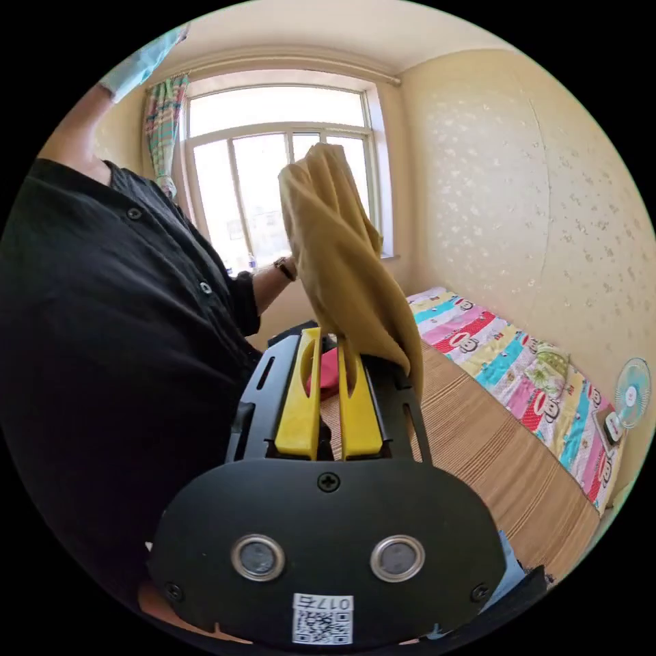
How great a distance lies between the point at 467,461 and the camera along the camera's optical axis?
0.587 m

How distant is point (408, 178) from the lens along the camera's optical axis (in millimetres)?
1782

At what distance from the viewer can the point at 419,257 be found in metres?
2.254

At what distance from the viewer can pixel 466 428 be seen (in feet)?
2.372

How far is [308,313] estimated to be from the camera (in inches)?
87.40

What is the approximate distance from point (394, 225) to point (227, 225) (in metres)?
1.952

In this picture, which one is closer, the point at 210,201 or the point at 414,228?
the point at 210,201

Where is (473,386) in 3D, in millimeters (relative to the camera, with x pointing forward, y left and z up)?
(912, -891, -311)

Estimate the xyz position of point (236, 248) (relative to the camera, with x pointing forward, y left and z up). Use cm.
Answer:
(186.4, 97.0, 94.1)

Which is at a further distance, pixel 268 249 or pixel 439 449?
pixel 268 249

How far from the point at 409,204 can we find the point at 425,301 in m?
1.291

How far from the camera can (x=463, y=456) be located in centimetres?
61.2

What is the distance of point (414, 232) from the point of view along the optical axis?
216.4cm

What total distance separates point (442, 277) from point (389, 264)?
0.686 metres

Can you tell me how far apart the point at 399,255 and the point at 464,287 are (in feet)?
3.042

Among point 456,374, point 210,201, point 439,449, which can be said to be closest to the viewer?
point 439,449

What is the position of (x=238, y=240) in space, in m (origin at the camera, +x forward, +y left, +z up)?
(1.832, 0.932, 1.023)

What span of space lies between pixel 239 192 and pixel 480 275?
2.632 m

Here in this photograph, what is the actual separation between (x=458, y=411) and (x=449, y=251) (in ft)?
5.953

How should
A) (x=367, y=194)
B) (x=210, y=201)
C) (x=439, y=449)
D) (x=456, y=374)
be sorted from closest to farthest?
1. (x=439, y=449)
2. (x=456, y=374)
3. (x=210, y=201)
4. (x=367, y=194)

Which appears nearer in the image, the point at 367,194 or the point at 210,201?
the point at 210,201

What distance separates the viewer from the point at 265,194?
169.0cm

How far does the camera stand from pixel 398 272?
2409mm
